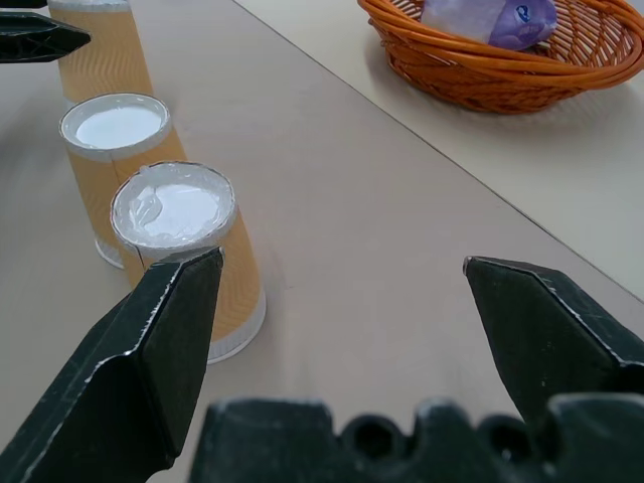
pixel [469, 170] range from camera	12.8in
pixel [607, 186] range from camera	12.7in
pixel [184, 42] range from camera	17.8in
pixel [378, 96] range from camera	15.5in
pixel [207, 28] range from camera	19.0in
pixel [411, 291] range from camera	9.5in
